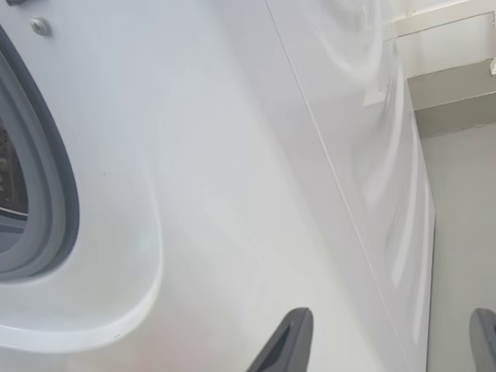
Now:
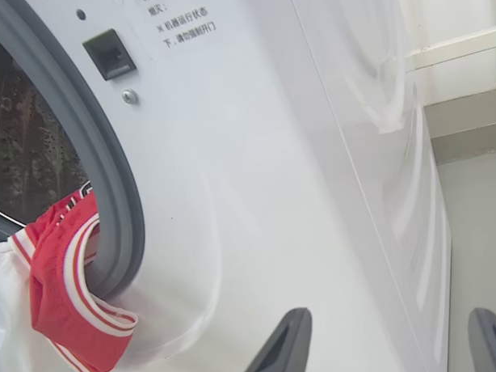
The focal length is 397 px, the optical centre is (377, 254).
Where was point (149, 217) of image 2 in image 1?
[81, 177]
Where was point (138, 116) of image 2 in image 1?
[52, 50]
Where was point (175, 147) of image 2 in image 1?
[100, 91]
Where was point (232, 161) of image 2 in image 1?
[161, 104]
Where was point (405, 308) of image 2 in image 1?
[379, 284]
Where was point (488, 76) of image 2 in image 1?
[476, 46]
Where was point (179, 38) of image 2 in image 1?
out of view
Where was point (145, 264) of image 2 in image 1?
[84, 234]
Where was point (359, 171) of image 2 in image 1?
[322, 125]
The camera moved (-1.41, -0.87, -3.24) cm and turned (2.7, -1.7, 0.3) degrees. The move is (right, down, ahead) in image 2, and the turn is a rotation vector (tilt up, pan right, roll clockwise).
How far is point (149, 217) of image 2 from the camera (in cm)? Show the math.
Same point in image 1: (81, 177)
Lens distortion: too large to triangulate
Depth ≈ 28.5 cm
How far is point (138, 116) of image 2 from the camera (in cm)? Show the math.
Same point in image 1: (52, 50)
Lens distortion: too large to triangulate
Depth ≈ 23.2 cm
